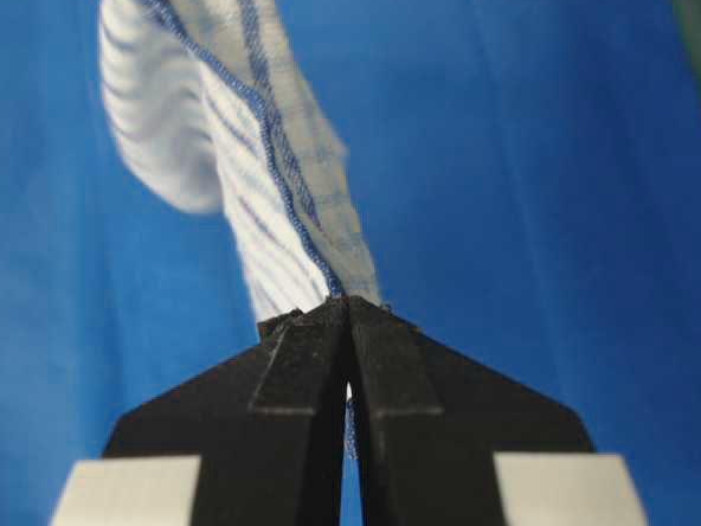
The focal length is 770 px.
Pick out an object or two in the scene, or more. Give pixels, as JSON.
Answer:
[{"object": "towel", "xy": [257, 177]}]

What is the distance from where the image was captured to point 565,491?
0.253 ft

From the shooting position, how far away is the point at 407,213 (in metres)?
0.50

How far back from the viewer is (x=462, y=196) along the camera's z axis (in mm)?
507

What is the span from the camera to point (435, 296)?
18.83 inches

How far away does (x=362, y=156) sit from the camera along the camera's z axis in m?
0.51

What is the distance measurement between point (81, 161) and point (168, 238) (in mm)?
77

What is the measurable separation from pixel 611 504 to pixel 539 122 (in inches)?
18.67

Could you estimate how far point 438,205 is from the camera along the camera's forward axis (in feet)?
1.65

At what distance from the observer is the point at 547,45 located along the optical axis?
1.752ft

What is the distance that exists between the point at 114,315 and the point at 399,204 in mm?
194

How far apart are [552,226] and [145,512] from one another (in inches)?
18.04

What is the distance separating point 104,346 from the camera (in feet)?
1.55

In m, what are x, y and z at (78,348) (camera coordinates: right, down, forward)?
(-0.167, 0.053, 0.471)

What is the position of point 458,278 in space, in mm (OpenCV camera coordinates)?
(68, 10, 485)
